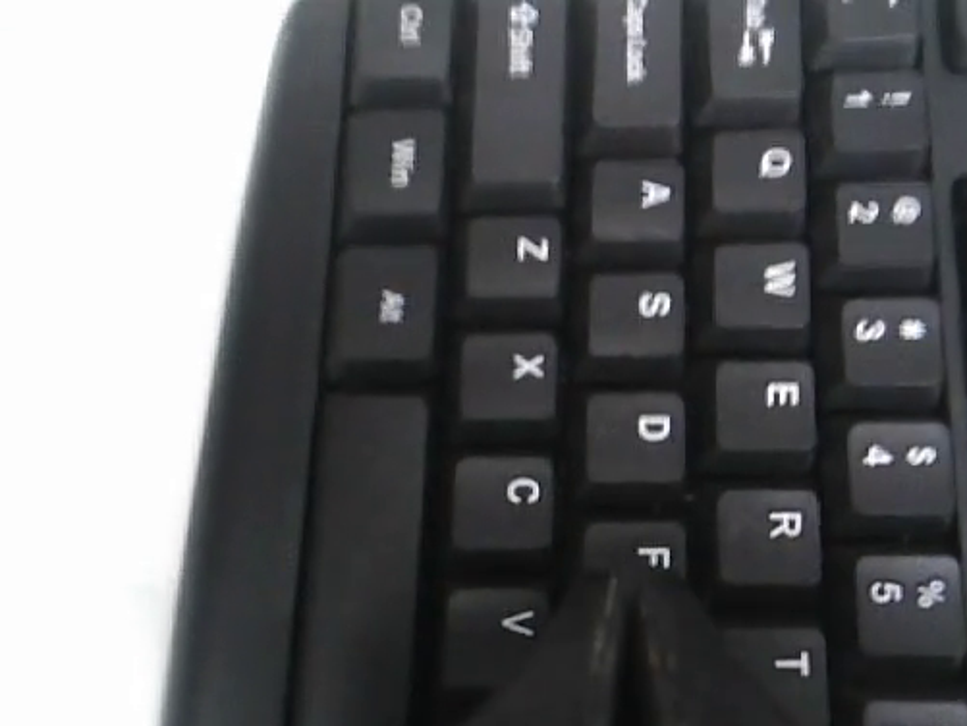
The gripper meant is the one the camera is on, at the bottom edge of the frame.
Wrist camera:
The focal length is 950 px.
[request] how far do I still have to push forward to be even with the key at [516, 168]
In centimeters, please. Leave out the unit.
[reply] 5.3
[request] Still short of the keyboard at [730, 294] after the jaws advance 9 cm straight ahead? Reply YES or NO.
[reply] NO
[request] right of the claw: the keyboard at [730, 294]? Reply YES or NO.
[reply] YES
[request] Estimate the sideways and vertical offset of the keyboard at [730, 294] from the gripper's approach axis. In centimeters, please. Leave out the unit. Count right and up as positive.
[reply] [1.6, 4.2]
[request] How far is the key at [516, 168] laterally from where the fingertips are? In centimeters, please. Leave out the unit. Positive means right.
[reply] -1.7
